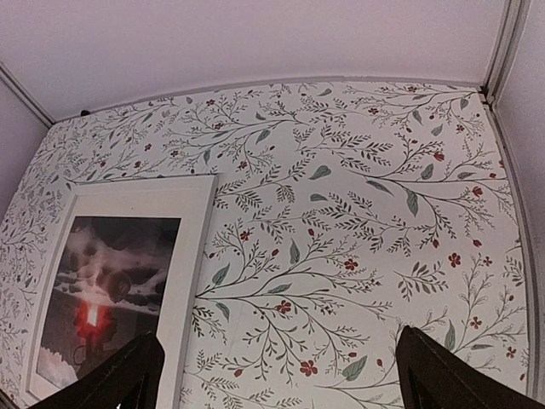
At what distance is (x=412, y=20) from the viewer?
1.181 ft

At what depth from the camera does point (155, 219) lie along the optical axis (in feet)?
1.36

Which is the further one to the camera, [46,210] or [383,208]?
[46,210]

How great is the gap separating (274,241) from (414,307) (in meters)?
0.18

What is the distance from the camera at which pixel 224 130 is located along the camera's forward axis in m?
0.48

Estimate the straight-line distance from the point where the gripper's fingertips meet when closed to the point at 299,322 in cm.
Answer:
22.6

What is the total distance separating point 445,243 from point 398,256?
0.06 m

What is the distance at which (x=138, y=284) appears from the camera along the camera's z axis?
0.37 metres

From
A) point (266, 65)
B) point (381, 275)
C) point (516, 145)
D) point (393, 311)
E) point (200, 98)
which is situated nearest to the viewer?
point (393, 311)

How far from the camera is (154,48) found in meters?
0.49

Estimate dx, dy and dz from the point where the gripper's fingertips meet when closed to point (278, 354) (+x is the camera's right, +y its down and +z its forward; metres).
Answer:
(0.003, 0.114, 0.197)

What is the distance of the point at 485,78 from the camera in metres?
0.41

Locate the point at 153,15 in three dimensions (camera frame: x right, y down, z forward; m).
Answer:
(-0.218, -0.339, 0.420)

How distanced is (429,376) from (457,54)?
51.8cm

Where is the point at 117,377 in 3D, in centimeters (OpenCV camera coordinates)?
(-4.7, 5.2, 6.8)

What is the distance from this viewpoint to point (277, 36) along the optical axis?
1.443ft

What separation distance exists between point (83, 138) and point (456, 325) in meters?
0.81

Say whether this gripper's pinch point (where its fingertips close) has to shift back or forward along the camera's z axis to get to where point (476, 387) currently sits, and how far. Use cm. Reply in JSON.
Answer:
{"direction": "back", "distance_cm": 4.2}

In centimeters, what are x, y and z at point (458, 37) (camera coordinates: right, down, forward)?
(30.5, -27.3, 36.0)

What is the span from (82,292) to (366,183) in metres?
0.46

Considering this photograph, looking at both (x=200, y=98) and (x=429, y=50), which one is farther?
(x=200, y=98)

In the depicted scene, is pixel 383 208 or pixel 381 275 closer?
pixel 381 275

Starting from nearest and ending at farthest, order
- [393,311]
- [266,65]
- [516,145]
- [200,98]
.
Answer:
[393,311] → [516,145] → [266,65] → [200,98]

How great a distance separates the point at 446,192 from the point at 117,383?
0.39m

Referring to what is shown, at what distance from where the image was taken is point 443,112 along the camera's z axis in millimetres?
395

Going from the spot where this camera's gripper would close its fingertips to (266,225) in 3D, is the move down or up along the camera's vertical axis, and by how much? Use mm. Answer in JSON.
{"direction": "up", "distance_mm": 24}

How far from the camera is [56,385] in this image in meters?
0.31
